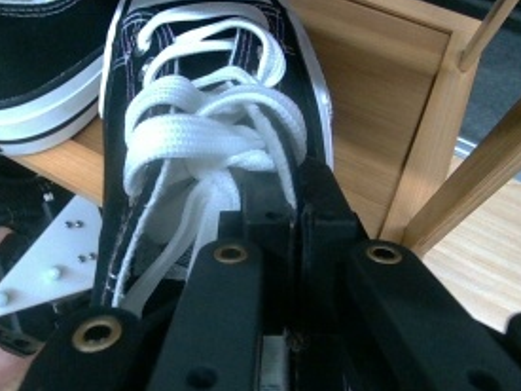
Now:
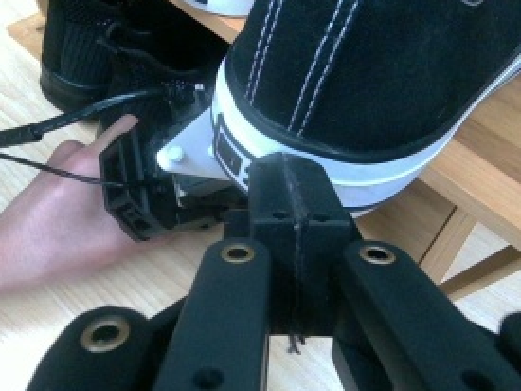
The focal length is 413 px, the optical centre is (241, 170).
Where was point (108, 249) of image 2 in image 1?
[2, 369]
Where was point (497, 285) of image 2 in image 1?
hidden
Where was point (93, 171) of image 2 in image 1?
out of view
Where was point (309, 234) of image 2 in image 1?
moved
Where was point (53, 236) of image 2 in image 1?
out of view
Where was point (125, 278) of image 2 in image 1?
hidden
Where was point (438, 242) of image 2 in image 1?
hidden
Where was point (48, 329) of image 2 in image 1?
out of view
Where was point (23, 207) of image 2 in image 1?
out of view
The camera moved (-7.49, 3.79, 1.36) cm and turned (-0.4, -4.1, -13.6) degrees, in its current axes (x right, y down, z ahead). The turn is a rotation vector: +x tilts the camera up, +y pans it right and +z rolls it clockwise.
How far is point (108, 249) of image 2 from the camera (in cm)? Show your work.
Match in image 1: (2, 369)
Lens distortion: small
With the camera's turn undone = (2, 369) rotated by (0.4, 4.1, 13.6) degrees = (3, 302)
Disparity in x = 3 - 108 = -105 px
Pixels from centre = 3 - 241 = -238 px
Depth = (focal length * move right - pixels from centre * move ahead) / disparity = (413 * (-7.49) - (-238) * 1.36) / (-105) = (-3093.37 - (-323.68)) / (-105) = -2769.69 / (-105) = 26.4 cm
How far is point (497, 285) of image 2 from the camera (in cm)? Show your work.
Match in image 1: hidden, so can't triangulate
Depth by eye ≈ 34.1 cm
